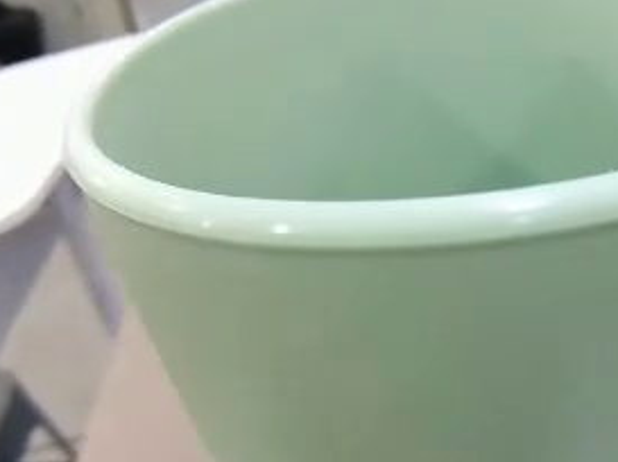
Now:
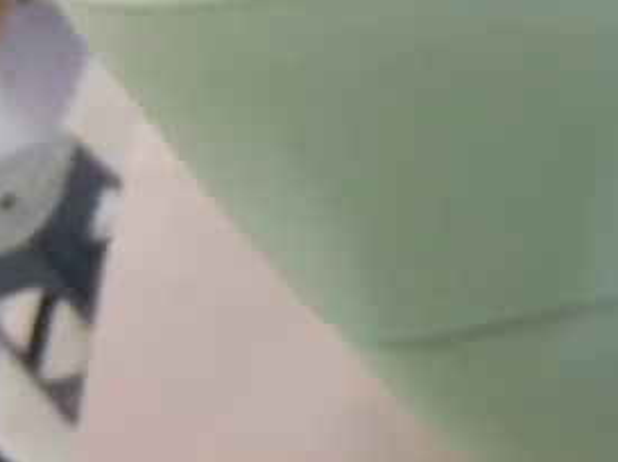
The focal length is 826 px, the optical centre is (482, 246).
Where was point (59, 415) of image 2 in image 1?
out of view
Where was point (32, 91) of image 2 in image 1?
out of view
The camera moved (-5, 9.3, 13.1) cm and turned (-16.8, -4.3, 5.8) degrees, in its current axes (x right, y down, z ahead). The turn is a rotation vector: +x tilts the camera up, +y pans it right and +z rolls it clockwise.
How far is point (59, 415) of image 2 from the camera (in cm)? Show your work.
Same point in image 1: out of view, so can't triangulate
Depth: about 138.7 cm
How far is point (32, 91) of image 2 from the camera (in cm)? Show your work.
Same point in image 1: out of view, so can't triangulate
Depth: about 222.0 cm
